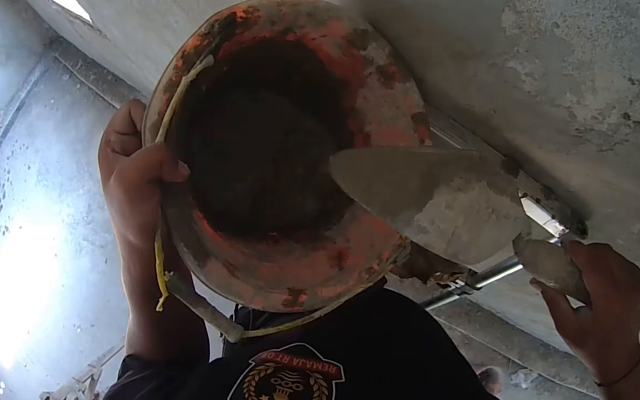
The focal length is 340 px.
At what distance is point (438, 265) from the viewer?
0.603 m

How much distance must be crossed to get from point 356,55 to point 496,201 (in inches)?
8.29

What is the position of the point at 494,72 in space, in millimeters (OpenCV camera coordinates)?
(164, -120, 272)

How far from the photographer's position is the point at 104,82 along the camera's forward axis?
6.937ft

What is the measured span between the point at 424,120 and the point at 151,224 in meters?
0.294

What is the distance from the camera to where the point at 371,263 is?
347mm

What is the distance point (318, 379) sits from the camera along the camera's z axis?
237mm

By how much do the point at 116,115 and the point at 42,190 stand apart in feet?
9.016

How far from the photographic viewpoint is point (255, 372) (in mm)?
239

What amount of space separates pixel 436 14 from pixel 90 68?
8.899 ft

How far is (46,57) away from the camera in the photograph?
1.987 metres

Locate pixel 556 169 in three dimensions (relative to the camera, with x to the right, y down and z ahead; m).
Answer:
(0.286, -0.034, 0.333)

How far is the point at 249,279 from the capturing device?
0.943 ft

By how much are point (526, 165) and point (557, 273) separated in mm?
193

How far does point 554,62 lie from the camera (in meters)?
0.207

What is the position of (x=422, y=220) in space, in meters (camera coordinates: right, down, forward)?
(0.076, 0.015, 0.242)

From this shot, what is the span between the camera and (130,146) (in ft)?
0.740
